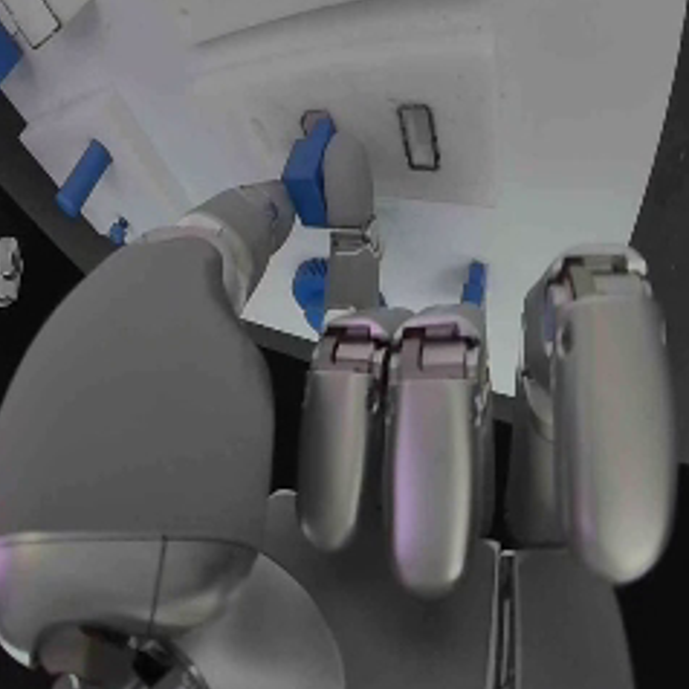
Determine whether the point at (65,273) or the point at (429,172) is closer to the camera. The point at (429,172).
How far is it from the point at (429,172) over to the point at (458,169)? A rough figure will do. 1 cm.
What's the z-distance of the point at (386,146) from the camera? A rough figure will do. 13 cm.
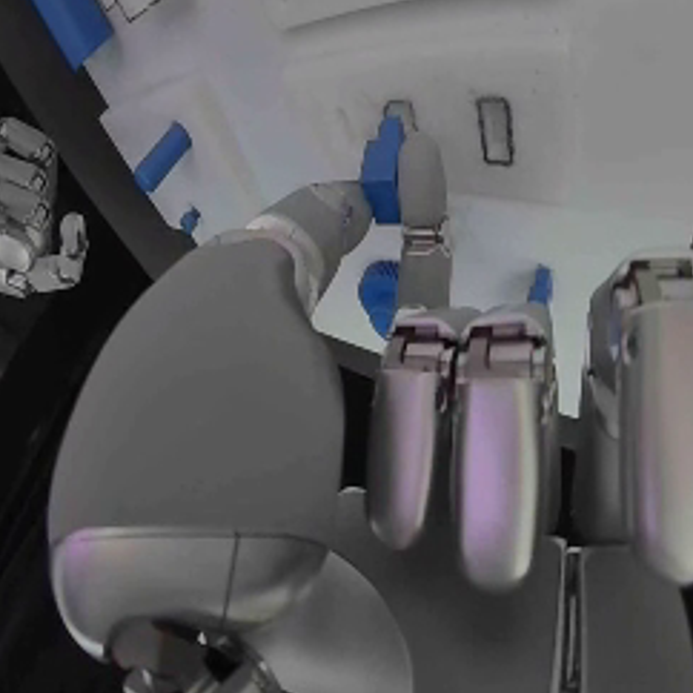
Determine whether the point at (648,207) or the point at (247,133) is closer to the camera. The point at (648,207).
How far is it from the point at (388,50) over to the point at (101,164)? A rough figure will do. 40 cm.
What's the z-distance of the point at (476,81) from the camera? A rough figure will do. 11 cm.
